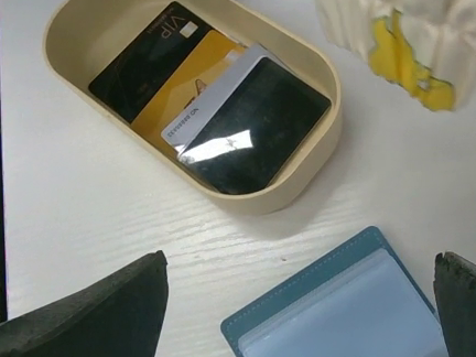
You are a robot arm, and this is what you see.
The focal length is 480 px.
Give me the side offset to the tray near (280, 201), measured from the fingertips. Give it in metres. Looks like 0.01 metres left.
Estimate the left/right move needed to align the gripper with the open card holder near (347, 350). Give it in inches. Probably 1 inch right.
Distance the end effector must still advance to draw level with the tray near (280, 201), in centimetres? 9 centimetres or so.
